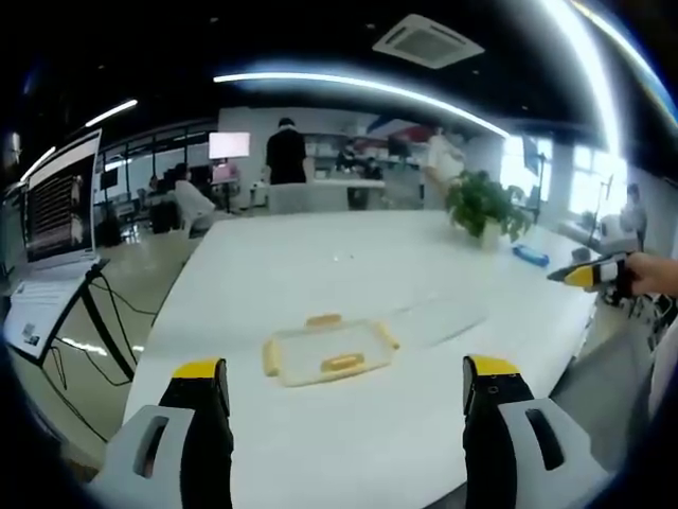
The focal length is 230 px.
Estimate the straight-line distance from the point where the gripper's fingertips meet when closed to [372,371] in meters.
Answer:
0.203

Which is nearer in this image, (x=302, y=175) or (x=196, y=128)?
(x=302, y=175)

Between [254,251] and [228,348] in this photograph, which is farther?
[254,251]

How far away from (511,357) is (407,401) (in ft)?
0.695

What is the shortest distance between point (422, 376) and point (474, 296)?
28.6cm

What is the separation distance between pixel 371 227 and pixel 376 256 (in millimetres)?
320

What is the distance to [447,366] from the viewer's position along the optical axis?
0.287 metres

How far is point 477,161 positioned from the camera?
5.056 metres

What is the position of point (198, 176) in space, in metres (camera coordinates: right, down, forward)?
(-3.299, -1.744, 4.047)

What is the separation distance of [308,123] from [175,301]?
5.206 meters

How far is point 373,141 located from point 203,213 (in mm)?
4226

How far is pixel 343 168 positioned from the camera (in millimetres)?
4764

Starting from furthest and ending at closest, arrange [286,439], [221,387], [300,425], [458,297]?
1. [458,297]
2. [300,425]
3. [286,439]
4. [221,387]

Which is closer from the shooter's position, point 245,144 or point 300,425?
point 300,425

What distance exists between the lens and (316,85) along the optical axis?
3.735m

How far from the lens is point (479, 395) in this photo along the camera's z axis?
65mm

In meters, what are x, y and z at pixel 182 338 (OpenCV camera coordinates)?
(-0.285, 0.147, 0.298)

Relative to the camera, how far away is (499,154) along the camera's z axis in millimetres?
4309

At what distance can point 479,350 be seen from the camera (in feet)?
1.015

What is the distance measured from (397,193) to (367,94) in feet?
10.931

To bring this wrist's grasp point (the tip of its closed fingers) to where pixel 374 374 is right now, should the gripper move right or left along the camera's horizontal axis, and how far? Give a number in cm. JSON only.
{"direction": "right", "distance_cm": 4.3}

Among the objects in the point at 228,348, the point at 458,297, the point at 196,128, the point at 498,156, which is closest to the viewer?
the point at 228,348

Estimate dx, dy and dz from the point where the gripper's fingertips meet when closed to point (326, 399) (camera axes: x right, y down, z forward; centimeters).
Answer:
(-2.1, 13.2, 11.7)

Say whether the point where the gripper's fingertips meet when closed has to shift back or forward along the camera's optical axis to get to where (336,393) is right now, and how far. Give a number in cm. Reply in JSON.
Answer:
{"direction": "forward", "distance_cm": 12.5}

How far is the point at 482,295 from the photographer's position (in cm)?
47.3

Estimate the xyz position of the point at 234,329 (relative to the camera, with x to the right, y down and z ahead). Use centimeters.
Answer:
(-19.4, 13.1, 34.5)

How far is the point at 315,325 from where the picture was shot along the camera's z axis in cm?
34.8
